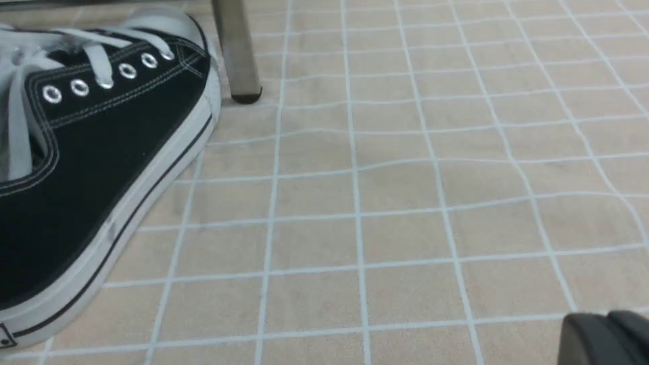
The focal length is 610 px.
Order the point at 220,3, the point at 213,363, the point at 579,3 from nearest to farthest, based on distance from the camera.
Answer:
the point at 213,363
the point at 220,3
the point at 579,3

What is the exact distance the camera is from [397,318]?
271 millimetres

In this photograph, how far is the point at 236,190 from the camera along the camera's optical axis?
357mm

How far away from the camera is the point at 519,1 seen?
1.793 ft

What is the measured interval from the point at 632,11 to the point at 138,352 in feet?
1.538

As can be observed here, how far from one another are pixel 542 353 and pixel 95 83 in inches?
10.39

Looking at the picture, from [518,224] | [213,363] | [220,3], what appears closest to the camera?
[213,363]

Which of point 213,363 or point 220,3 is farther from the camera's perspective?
point 220,3

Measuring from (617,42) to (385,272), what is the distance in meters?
0.302

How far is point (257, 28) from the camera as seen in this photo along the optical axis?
21.04 inches

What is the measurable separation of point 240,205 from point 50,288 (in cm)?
11.0

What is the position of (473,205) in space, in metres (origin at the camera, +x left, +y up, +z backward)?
(-0.080, -0.013, -0.328)

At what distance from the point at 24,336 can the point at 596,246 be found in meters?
0.268

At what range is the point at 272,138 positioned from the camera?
39.7 centimetres

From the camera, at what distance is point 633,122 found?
38.1 cm

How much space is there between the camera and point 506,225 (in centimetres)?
31.3

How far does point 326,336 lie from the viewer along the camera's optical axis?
0.266 meters

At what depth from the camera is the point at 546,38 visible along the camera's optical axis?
48.3 centimetres

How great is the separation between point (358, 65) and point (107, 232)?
0.241 metres

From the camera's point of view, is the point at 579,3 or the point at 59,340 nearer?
the point at 59,340

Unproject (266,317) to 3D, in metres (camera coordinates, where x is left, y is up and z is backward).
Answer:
(0.026, -0.062, -0.279)

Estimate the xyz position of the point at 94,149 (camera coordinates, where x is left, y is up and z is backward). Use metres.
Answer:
(0.115, 0.016, -0.314)

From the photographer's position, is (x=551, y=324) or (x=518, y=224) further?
(x=518, y=224)
